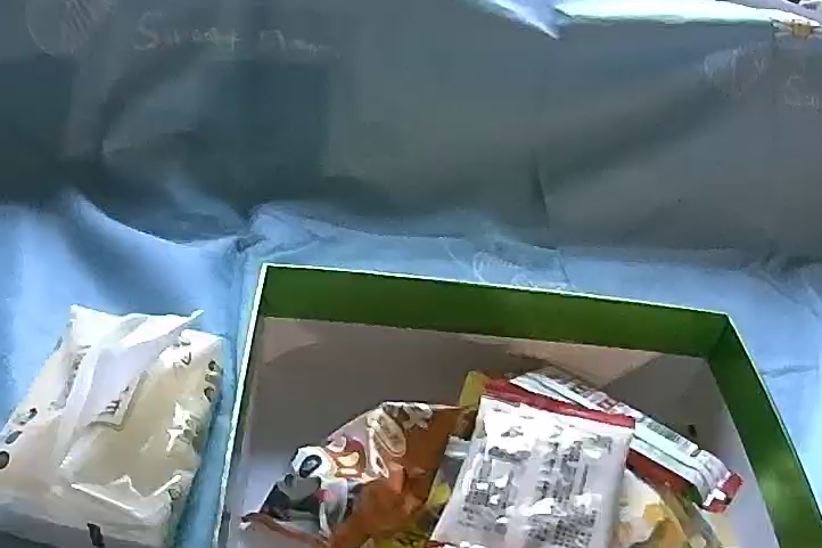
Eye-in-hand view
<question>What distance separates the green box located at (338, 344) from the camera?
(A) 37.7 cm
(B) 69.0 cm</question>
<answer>A</answer>
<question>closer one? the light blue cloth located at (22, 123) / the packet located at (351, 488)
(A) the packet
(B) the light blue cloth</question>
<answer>A</answer>
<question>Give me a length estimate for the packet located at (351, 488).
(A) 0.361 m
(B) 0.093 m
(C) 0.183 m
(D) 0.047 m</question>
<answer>B</answer>
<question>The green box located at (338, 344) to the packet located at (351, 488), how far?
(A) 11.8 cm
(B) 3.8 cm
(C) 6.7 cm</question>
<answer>A</answer>
